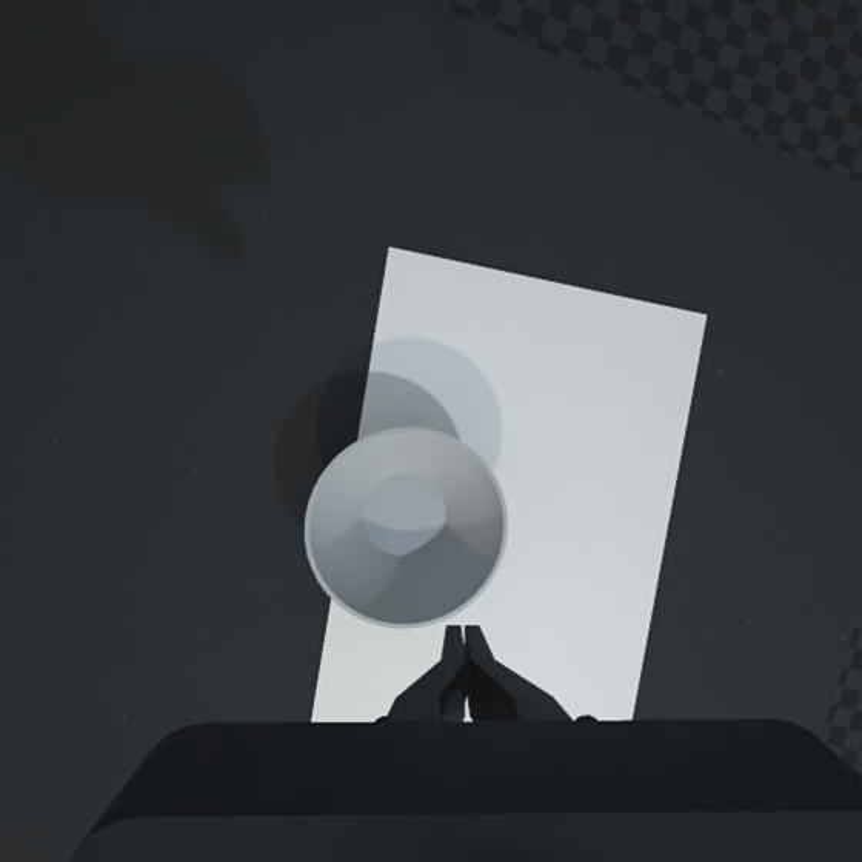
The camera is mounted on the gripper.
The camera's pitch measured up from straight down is 8°.
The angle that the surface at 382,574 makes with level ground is 47°.
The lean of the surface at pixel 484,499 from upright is 35°.
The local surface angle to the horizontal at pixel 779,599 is 0°.
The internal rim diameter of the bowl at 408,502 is 11 cm.
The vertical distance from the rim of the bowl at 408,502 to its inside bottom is 4 cm.
